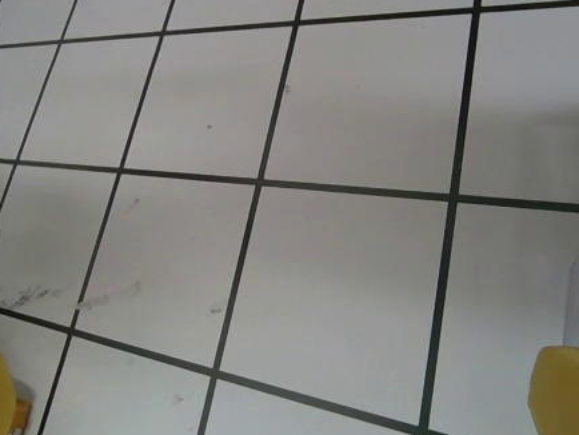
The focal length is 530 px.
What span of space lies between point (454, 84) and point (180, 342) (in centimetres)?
18.8

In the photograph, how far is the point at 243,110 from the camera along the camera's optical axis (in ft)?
0.989

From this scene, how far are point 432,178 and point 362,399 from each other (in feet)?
0.341

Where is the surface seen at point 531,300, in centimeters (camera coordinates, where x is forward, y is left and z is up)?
(21.9, -9.7, -3.3)

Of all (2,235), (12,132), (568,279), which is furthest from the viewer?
(12,132)

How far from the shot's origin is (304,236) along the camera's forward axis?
26.4 cm

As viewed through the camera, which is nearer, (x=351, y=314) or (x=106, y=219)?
(x=351, y=314)

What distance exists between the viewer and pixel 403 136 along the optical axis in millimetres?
260

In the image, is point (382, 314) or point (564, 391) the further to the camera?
point (382, 314)

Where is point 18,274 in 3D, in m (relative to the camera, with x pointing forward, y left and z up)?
(0.333, 0.176, -0.037)

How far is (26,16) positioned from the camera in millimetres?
415

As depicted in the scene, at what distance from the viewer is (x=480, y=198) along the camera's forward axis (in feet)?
0.781

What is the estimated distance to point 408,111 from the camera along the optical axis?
262 millimetres

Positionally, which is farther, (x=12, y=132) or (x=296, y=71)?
(x=12, y=132)

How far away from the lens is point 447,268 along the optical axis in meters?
0.235

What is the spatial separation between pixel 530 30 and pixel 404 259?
125 mm

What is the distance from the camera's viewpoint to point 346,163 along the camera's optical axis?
26.7cm

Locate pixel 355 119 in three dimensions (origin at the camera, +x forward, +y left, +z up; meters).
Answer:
(0.272, -0.034, 0.051)

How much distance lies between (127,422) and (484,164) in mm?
217

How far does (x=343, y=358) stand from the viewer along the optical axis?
241 mm

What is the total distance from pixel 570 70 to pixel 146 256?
23.3cm

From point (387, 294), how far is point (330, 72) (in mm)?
124

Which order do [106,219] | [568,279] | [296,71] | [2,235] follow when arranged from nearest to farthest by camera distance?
[568,279] < [296,71] < [106,219] < [2,235]
